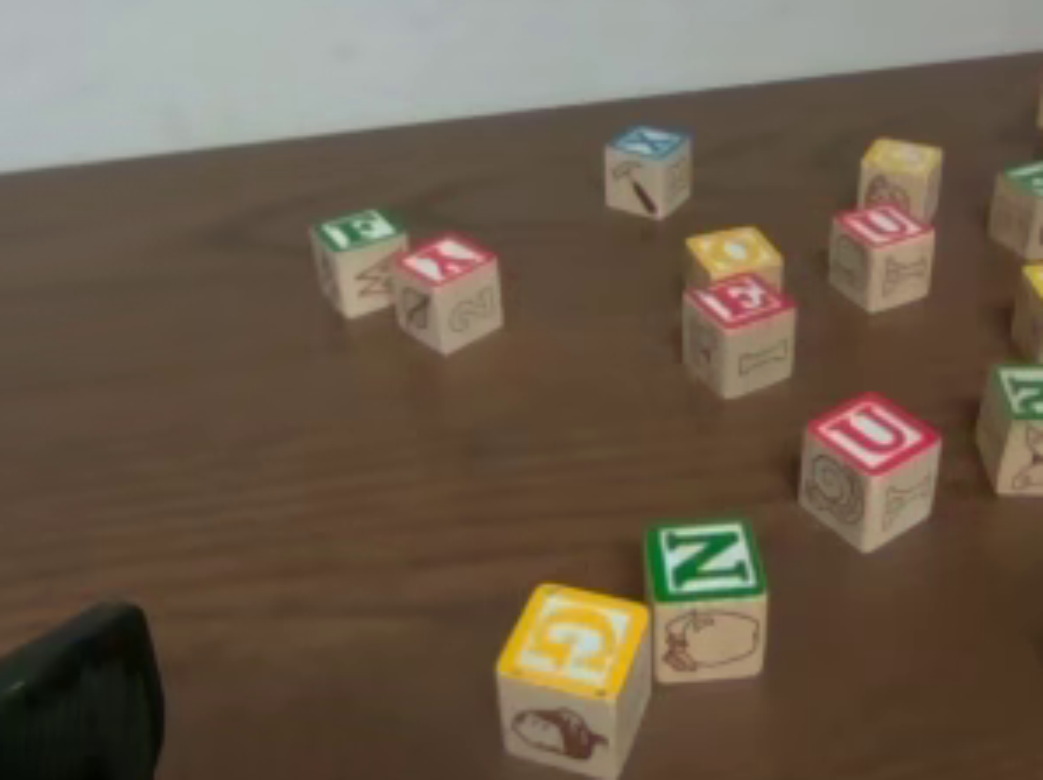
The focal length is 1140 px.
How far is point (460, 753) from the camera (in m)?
0.28
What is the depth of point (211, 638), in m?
0.31
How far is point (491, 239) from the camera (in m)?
0.50
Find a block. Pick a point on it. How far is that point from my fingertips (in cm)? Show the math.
Where the fingertips would meet: pixel (637, 671), depth ≈ 9.5 cm
Block: pixel (575, 680), depth ≈ 26.1 cm
Ahead = object depth - fingertip depth = 26.1 - 9.5 = 16.6 cm
Right of the fingertips ≈ -1.6 cm
Down from the fingertips ≈ 6.1 cm
Distance = sqrt(ahead^2 + right^2 + down^2) = sqrt(16.6^2 + (-1.6)^2 + 6.1^2) = 17.8 cm
